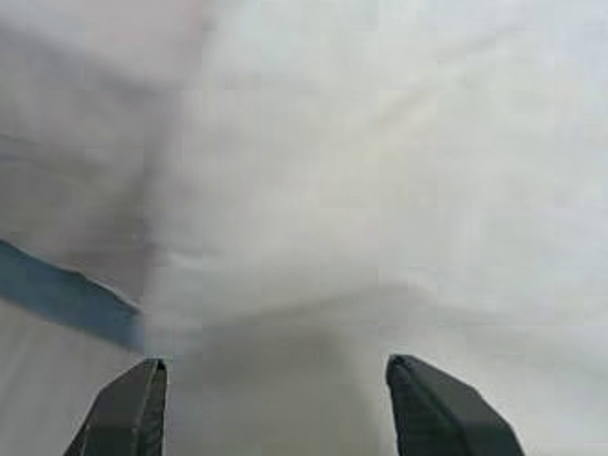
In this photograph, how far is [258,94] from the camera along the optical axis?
0.16m

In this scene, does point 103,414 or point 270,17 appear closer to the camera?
point 103,414

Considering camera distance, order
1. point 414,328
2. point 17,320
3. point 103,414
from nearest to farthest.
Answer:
point 103,414, point 414,328, point 17,320

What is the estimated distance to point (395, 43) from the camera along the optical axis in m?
0.16

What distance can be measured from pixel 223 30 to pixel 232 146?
2.6cm

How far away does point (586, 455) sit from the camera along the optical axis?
147 mm

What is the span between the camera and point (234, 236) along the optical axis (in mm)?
156

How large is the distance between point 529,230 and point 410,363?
0.170 ft

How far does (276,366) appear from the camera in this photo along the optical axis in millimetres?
153

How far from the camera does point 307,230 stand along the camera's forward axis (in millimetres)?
155

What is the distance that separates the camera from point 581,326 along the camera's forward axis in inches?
5.87

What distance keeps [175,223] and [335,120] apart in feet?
0.13

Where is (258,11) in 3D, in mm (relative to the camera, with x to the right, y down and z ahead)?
(-10, -47, 165)

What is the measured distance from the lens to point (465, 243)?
0.15 metres

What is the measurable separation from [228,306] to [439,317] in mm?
43

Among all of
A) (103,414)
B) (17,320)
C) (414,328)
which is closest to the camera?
(103,414)

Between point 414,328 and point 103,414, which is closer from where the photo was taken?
point 103,414

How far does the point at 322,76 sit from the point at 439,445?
91mm

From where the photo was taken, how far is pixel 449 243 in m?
0.15

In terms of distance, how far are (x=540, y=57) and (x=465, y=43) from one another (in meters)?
0.01

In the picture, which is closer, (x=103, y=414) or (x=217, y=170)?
(x=103, y=414)

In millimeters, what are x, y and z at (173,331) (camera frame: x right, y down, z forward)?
(-29, 23, 161)

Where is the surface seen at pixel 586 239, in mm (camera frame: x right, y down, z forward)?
(54, 3, 152)
